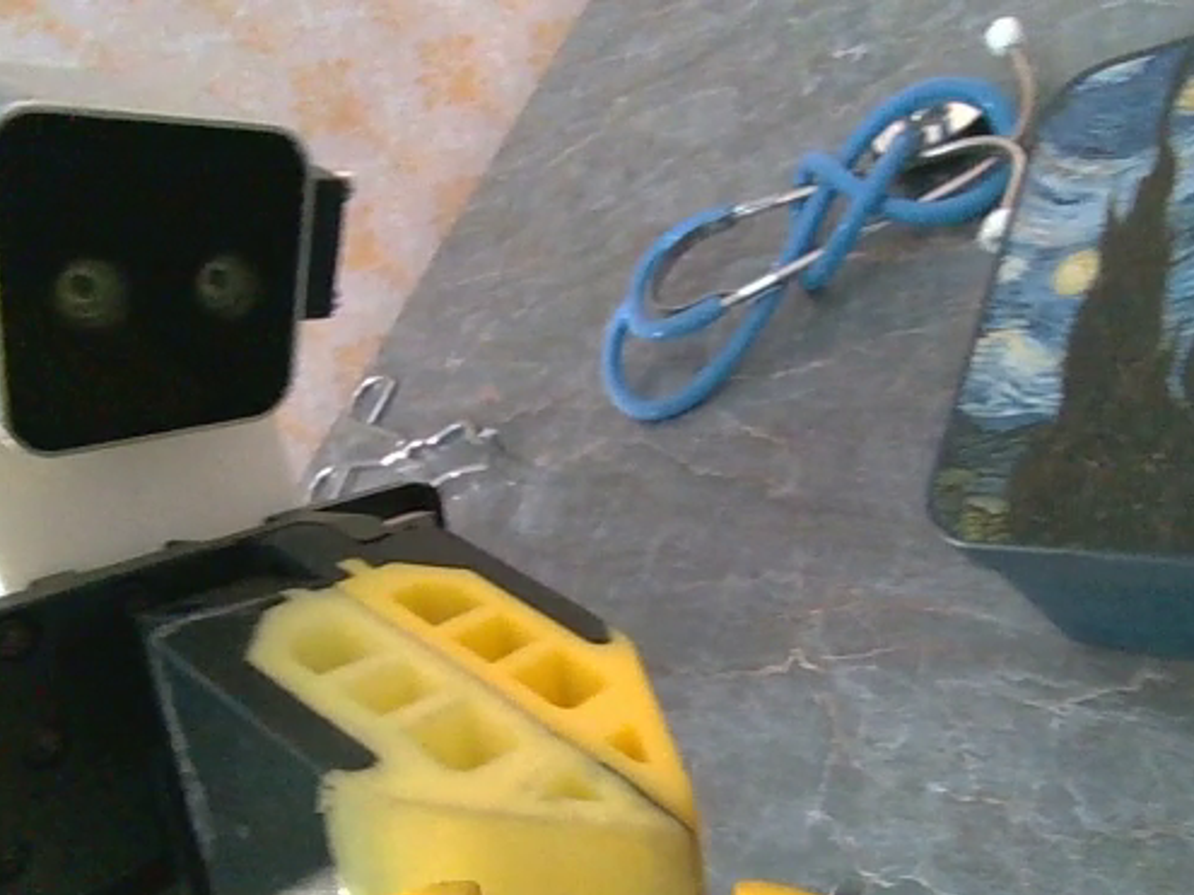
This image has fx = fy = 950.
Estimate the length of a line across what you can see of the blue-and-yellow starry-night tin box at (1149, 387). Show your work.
True size ≈ 14.1 cm
Edges: (1149, 51), (1149, 650)
Apparent size = 650 - 51 = 599 px
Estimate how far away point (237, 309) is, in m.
0.130
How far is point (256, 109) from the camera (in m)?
0.626
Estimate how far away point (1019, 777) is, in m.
0.250
